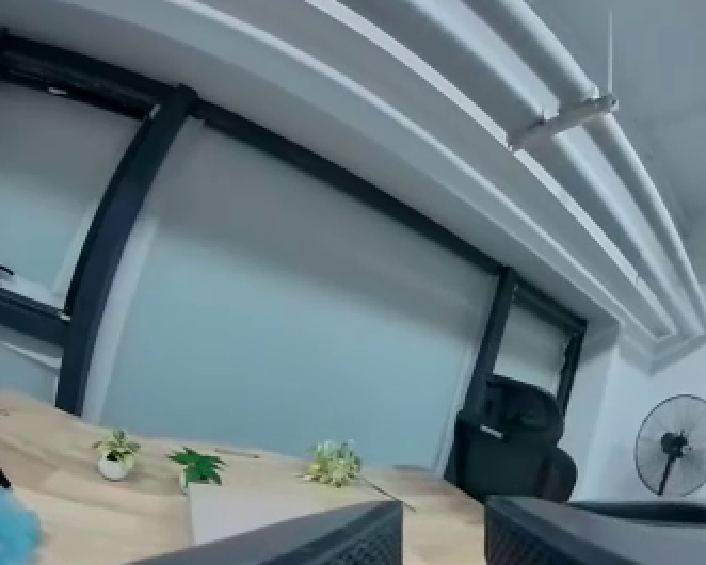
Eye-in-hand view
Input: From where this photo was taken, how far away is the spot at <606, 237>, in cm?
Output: That's 132.5cm.
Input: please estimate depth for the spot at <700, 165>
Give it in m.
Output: Roughly 1.565m from the viewpoint.
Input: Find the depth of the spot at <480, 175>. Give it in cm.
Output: 124.0cm, roughly.
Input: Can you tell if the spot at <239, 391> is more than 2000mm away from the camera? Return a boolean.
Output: false
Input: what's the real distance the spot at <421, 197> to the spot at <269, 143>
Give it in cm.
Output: 62.5cm
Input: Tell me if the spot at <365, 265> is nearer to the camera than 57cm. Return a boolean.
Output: false
